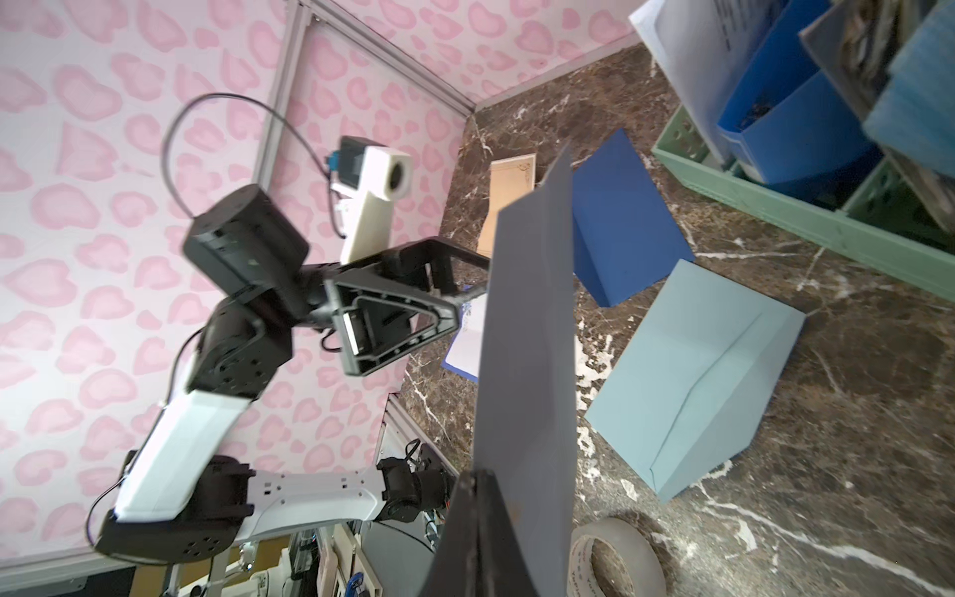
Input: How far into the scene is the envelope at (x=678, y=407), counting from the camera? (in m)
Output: Around 0.364m
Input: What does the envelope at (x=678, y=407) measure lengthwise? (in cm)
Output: Around 22.0cm
